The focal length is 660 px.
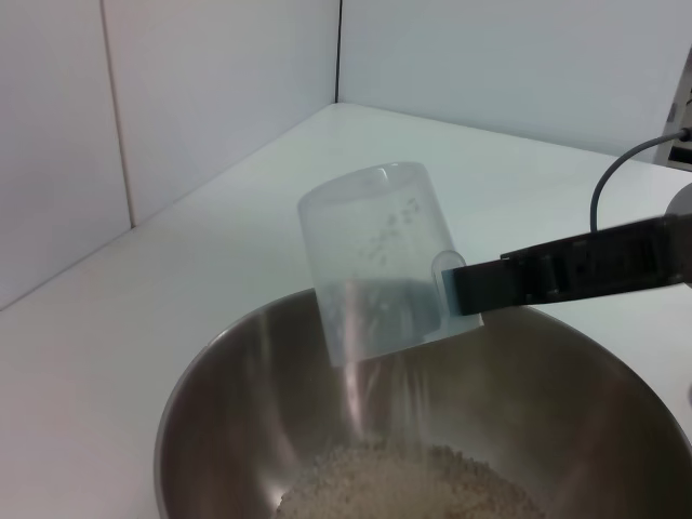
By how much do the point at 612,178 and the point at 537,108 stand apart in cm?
12.7

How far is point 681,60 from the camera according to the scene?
2.262ft

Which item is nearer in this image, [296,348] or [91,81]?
[296,348]

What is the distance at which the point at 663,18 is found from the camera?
2.221ft

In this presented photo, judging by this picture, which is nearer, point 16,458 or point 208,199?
point 16,458

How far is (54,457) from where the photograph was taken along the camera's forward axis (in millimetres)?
369

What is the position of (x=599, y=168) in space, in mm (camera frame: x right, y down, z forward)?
(288, -104, 733)

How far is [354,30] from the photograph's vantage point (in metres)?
0.821

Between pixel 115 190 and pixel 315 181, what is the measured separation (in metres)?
0.209

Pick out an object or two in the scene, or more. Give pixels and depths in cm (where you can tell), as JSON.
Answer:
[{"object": "cup", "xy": [373, 261]}, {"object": "bowl", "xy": [217, 401], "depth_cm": 31.5}, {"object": "rice", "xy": [406, 488], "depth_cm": 35.5}]

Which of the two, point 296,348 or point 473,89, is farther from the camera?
point 473,89

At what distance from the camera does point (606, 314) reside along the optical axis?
0.504 meters

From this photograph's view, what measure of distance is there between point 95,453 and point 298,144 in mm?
459

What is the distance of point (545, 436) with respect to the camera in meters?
0.351

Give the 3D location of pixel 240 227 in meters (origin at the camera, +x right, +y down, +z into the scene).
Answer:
(-0.088, -0.031, 0.589)

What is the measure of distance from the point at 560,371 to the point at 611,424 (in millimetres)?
36

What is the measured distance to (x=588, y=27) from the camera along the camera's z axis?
711 mm

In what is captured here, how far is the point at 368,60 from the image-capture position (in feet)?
2.735
